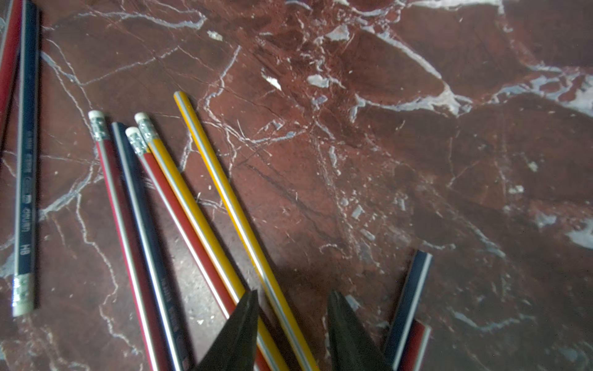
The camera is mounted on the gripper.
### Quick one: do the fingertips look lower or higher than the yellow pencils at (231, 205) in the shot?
Lower

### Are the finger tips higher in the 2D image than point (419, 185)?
No

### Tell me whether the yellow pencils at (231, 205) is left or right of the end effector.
Left

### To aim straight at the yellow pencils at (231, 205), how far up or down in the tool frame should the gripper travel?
Up 3 cm

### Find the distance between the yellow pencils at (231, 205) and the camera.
Roughly 11 cm

